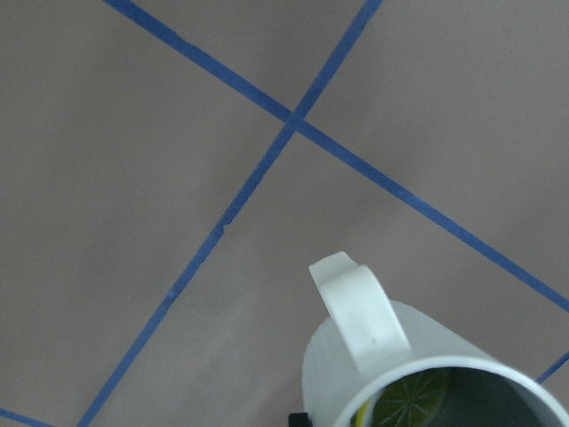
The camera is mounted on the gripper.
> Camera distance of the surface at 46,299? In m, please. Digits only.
0.352
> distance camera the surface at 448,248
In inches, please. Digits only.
14.5
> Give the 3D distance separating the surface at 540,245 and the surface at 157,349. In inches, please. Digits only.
14.4
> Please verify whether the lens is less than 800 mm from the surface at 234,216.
yes
